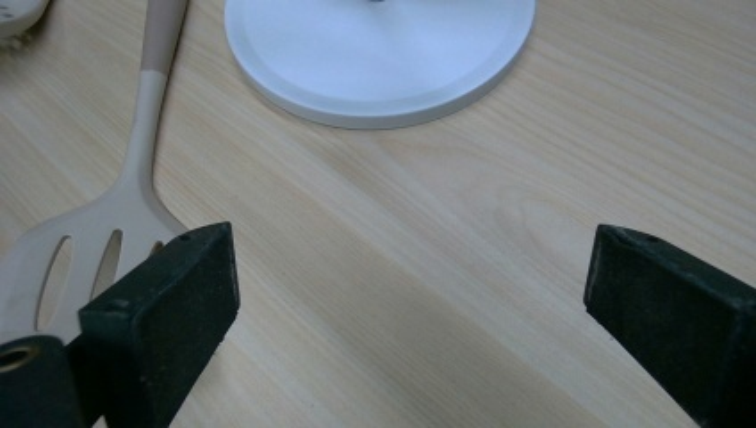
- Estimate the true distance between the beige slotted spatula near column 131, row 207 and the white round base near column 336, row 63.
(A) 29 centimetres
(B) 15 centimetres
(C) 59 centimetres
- (B) 15 centimetres
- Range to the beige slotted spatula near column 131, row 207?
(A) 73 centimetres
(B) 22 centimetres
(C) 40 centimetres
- (B) 22 centimetres
